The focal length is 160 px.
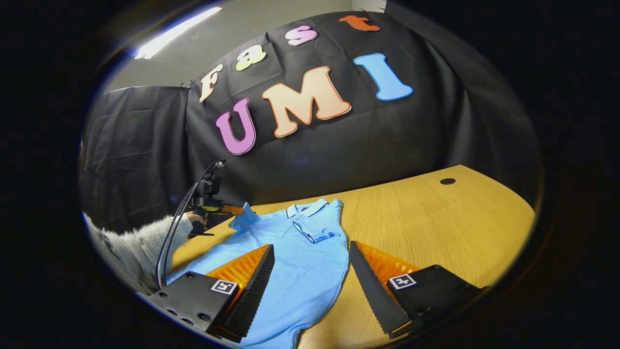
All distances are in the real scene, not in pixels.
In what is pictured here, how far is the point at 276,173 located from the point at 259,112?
1.200ft

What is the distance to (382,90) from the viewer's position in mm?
484

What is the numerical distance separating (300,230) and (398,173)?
0.47 meters

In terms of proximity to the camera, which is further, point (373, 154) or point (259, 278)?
point (373, 154)

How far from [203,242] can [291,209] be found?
0.39 m

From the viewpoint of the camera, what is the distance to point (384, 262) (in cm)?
9.2

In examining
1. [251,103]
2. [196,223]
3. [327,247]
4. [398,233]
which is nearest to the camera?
[398,233]

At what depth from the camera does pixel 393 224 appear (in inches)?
11.65

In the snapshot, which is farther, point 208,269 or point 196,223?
point 196,223

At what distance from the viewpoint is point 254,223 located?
0.55 metres

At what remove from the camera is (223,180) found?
875 mm

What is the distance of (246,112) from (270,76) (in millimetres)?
252

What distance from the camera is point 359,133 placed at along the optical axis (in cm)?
57.6

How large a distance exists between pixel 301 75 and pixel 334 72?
0.526 ft

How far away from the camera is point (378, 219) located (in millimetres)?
341

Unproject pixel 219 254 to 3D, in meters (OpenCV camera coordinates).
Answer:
(-0.261, 0.247, 0.336)

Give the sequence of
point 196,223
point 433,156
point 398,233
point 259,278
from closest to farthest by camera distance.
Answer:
point 259,278 < point 398,233 < point 196,223 < point 433,156

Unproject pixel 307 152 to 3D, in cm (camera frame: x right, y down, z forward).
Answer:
(-1.0, -13.1, 67.2)

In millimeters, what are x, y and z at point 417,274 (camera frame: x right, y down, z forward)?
(67, 68, 60)

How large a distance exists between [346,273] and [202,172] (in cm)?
110.2

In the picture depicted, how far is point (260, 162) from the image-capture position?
75.7 cm

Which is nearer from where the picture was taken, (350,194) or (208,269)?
(208,269)

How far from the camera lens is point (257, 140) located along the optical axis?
72.6 cm
